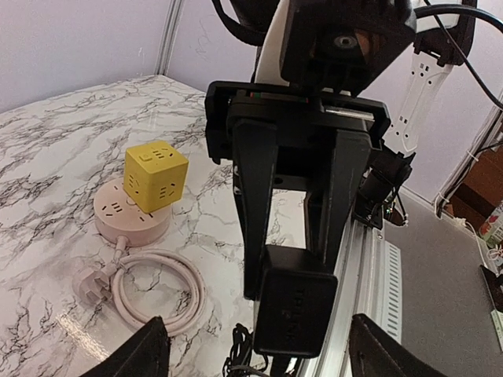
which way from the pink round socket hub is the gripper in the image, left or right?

Right

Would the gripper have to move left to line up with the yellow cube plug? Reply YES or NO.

YES

